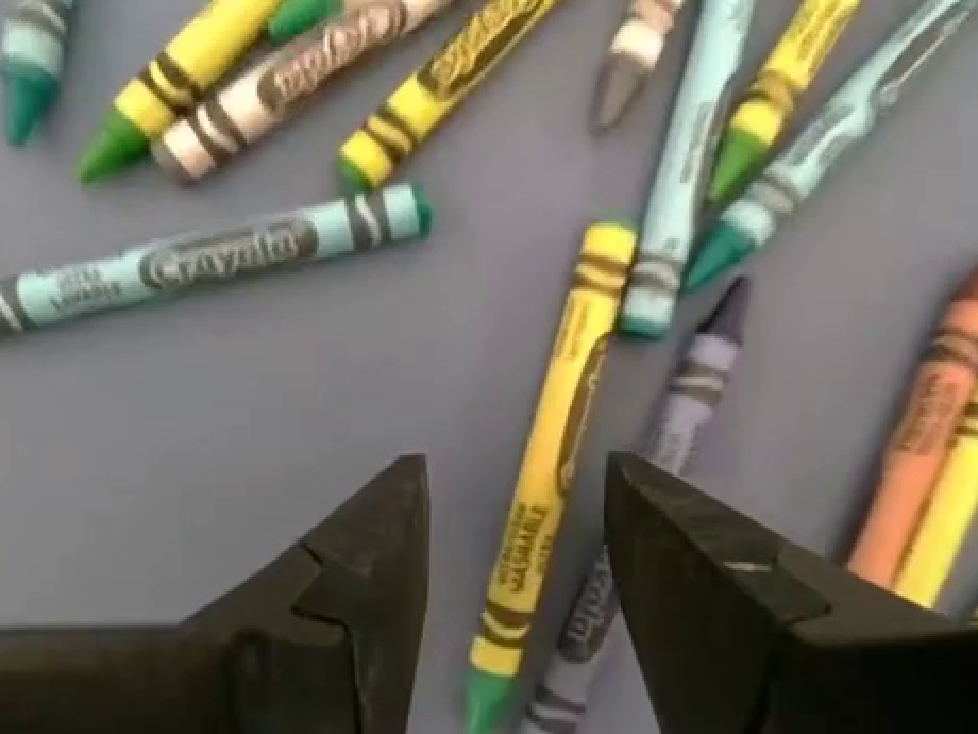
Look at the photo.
Is the gripper lined up with the yellow-green crayon located at column 609, row 241 to within 1.1 inches? Answer: nope
How much should the hand move in the plane normal to the approach direction to point right at the orange crayon located at column 964, row 339? Tell me briefly. Answer: About 3.1 inches right and 0.8 inches up.
what is distance of the yellow-green crayon located at column 609, row 241 to the camera
Tell me briefly. Answer: Maybe 4.6 inches.
